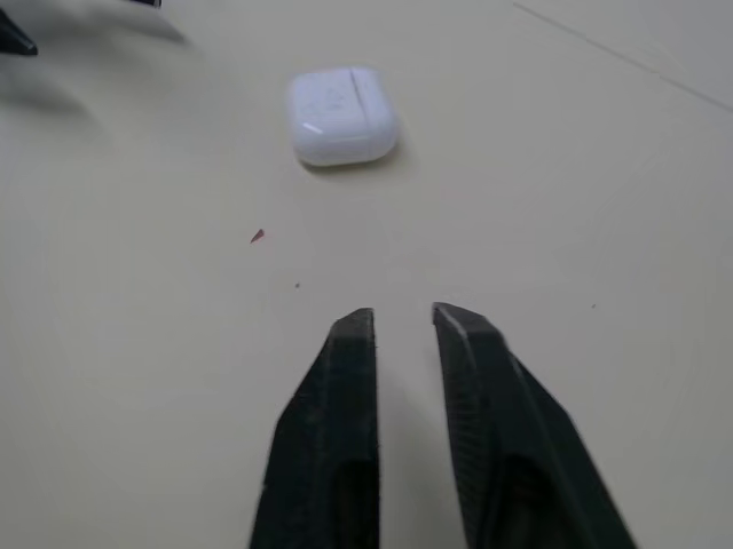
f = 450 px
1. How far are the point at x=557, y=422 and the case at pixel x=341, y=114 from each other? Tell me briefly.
About 14.8 centimetres, straight-line.
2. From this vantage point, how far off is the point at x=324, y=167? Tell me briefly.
Close to 18.9 centimetres.
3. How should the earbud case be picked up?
Gently, gripping it by its sides.
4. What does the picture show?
A small, glossy white case with rounded corners lies on a pale surface, with dark gripper jaws reaching in from below.
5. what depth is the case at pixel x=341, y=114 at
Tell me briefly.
Estimated at 17.8 centimetres.
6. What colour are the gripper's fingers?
Black or very dark grey.
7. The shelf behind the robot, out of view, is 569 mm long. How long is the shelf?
569 mm.
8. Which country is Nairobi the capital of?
Kenya.
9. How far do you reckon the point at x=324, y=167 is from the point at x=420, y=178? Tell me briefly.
Roughly 4.1 centimetres in a straight line.
